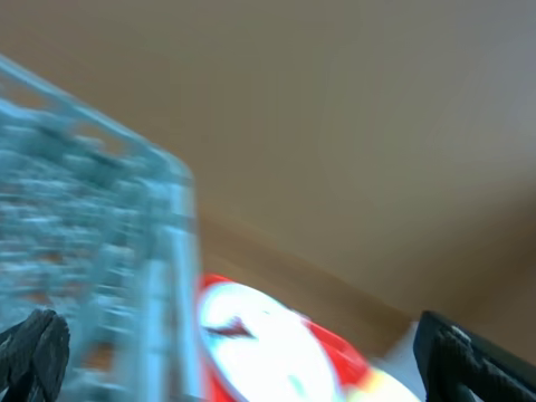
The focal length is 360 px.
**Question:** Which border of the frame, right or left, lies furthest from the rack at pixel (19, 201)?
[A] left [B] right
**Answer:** B

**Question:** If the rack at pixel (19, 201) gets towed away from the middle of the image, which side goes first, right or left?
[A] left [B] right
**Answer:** A

